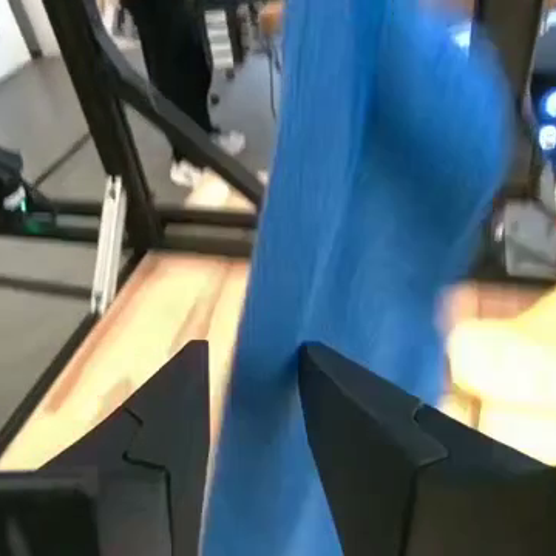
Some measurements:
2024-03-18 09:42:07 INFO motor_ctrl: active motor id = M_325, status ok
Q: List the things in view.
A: A blue cloth, two dark gripper fingers, a wooden tabletop, a black metal frame, a pale metal bar, something yellow on the right, and a person's legs in dark trousers and white shoes.
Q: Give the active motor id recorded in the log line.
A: The active motor id is M_325.
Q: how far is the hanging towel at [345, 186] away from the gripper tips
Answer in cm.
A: 4.1
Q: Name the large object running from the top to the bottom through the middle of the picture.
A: A blue cloth
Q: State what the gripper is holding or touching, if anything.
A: A blue cloth
